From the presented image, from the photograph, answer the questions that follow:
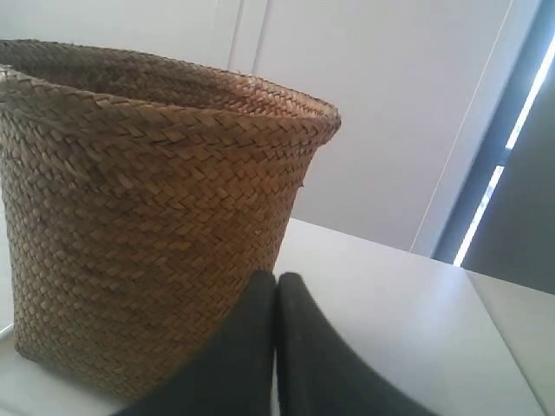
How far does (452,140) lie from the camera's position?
0.85 m

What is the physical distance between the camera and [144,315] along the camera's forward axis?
0.931ft

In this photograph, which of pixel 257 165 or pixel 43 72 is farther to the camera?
pixel 43 72

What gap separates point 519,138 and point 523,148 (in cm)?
2.0

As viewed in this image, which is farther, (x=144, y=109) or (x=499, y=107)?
(x=499, y=107)

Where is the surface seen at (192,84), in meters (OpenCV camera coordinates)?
(-0.086, -0.107, 0.440)

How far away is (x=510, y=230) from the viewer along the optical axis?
83.8 centimetres

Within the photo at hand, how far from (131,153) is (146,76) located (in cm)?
22.2

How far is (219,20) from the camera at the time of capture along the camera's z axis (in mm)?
878

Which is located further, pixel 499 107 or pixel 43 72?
pixel 499 107

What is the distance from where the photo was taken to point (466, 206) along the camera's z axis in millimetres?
888

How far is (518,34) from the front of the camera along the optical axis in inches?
30.54

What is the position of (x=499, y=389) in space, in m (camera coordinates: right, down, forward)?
(0.228, 0.205, 0.441)

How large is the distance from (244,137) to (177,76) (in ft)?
0.78

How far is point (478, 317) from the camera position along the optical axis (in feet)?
1.87

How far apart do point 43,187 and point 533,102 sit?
80.2 centimetres

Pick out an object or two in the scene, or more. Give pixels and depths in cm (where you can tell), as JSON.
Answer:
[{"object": "tray", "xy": [7, 333]}, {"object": "basket", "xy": [148, 217], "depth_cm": 25.2}]

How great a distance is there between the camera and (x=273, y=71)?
0.89 metres
